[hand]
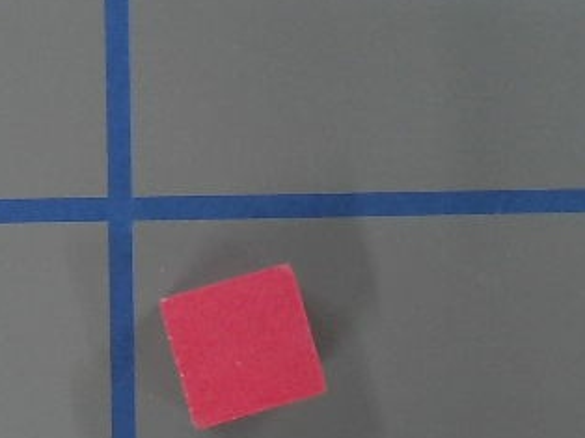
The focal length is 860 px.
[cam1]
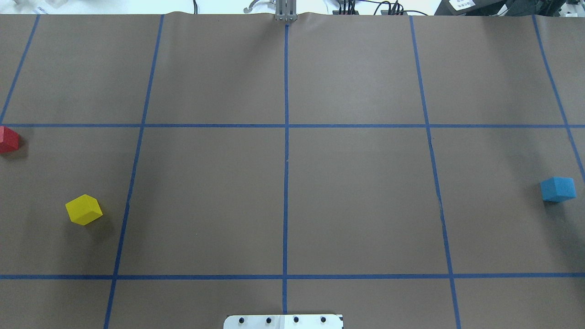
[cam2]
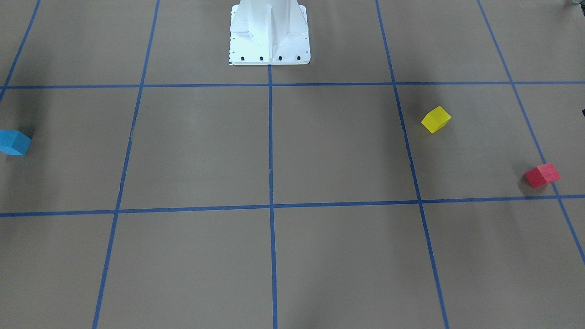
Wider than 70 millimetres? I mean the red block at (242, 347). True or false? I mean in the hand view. false
